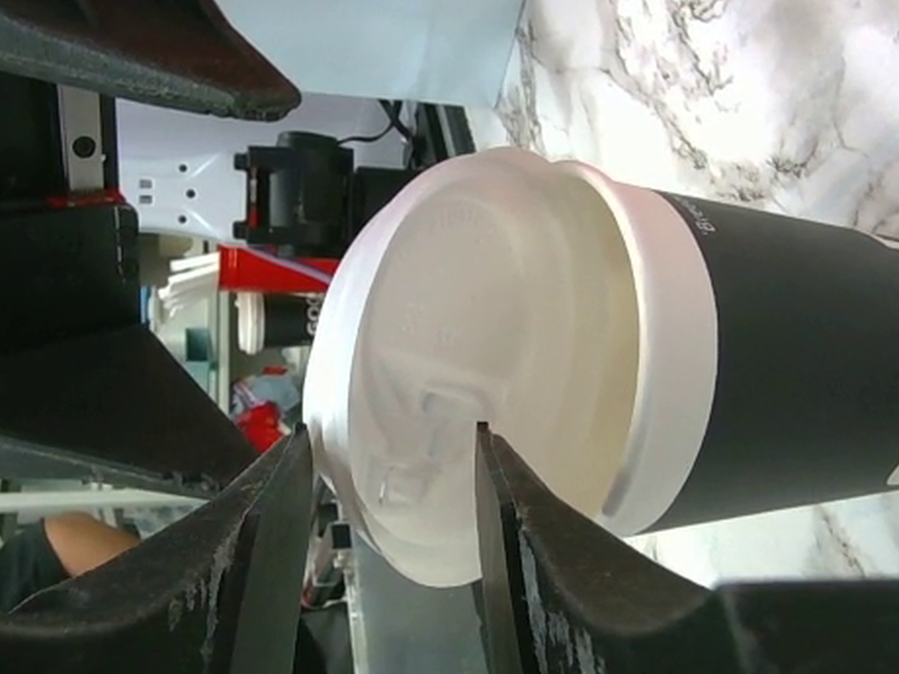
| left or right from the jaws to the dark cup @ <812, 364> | Right |
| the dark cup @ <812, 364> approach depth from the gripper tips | 1 cm |
